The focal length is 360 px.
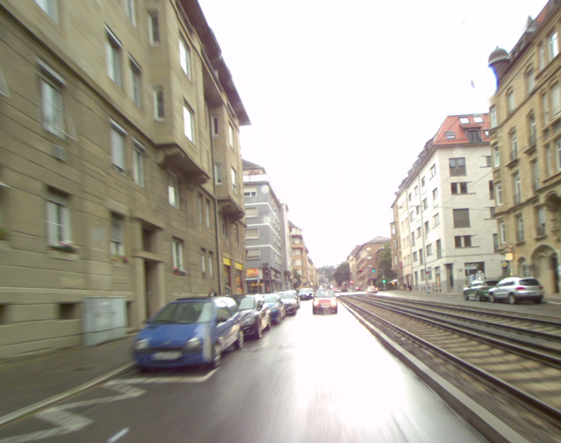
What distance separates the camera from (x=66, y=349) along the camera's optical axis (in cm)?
971

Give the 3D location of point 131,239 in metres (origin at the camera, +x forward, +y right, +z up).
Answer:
(13.76, -5.10, -0.75)

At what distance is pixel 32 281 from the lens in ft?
30.2

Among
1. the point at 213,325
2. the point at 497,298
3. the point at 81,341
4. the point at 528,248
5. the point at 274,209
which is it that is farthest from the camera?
the point at 274,209

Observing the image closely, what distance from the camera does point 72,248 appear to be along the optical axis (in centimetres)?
1078

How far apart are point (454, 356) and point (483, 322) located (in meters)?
7.13

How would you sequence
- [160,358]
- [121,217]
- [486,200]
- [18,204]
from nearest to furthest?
[160,358]
[18,204]
[121,217]
[486,200]

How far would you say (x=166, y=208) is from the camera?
17.0 meters

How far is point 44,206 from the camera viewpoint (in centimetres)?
1044

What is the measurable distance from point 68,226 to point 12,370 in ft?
13.6

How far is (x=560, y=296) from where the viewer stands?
2206 centimetres

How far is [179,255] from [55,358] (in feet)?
31.4

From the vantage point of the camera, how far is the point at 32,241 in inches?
372

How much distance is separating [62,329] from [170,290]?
6654mm

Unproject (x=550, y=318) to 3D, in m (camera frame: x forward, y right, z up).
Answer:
(11.10, 9.37, -3.26)

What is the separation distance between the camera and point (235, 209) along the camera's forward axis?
2745cm

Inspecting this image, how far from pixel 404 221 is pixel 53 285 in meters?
68.0

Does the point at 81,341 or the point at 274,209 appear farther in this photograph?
the point at 274,209

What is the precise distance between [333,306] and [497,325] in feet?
38.1

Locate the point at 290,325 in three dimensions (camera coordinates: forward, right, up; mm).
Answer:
(15899, 525, -4692)

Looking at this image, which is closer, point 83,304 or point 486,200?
point 83,304

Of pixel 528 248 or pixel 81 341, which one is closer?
pixel 81 341

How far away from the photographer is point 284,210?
2475 inches
